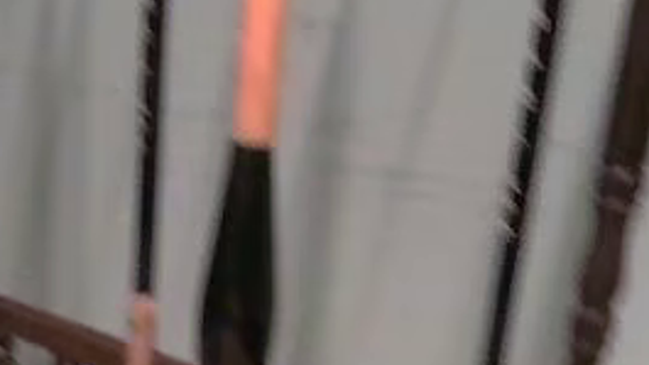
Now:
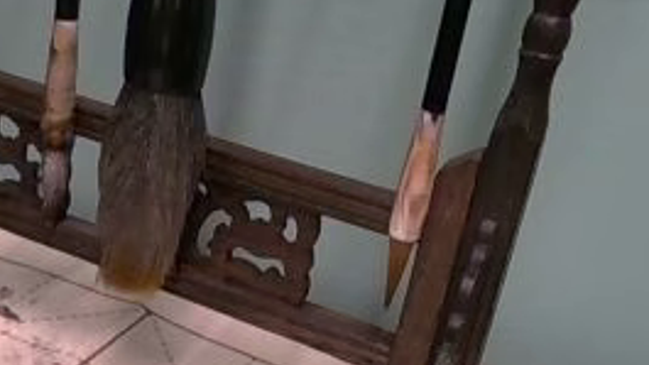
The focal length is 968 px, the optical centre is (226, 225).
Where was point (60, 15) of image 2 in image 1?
[137, 290]
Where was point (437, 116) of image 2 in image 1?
out of view
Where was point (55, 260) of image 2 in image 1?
out of view
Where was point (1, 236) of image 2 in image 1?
out of view
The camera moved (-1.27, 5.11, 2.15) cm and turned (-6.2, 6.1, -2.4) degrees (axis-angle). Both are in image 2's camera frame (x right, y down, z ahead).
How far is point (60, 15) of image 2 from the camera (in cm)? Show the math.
Same point in image 1: (137, 290)
Lens distortion: small
Without the rotation = (137, 290) rotated by (6.2, -6.1, 2.4) degrees = (31, 179)
Disparity in y = 179 - 15 = 164 px
Pixels from centre = 179 - 225 = -46 px
Depth = (focal length * move down - pixels from centre * move ahead) / disparity = (968 * 5.11 - (-46) * 2.15) / 164 = (4946.48 - (-98.9)) / 164 = 5045.38 / 164 = 30.8 cm
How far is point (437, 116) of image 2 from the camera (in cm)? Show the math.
Same point in image 1: out of view, so can't triangulate
Estimated depth: about 25.9 cm
